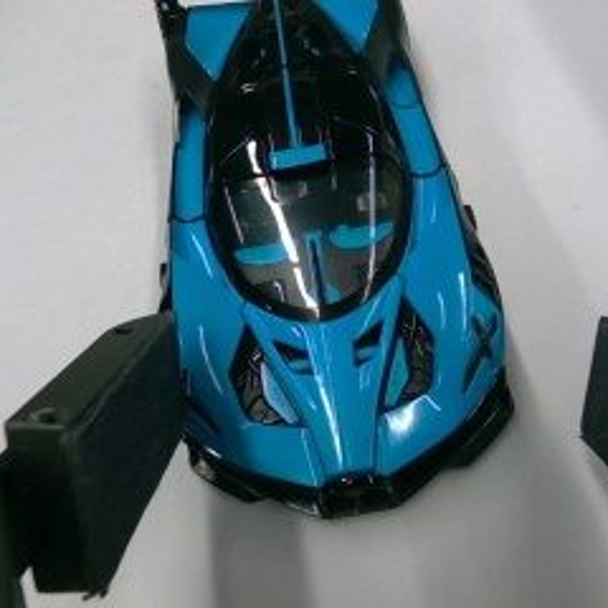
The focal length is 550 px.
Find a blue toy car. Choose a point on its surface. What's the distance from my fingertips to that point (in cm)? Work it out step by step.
Where the fingertips would meet: at (372, 336), depth ≈ 11.2 cm
Blue toy car: at (335, 297), depth ≈ 10.8 cm
Ahead = object depth - fingertip depth = 10.8 - 11.2 = -0.4 cm
Right of the fingertips ≈ -0.7 cm
Down from the fingertips ≈ -0.8 cm
Total distance = √(ahead² + right² + down²) = √((-0.4)² + (-0.7)² + (-0.8)²) = 1.1 cm
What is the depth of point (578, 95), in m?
0.159
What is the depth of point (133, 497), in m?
0.074
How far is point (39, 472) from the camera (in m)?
0.060
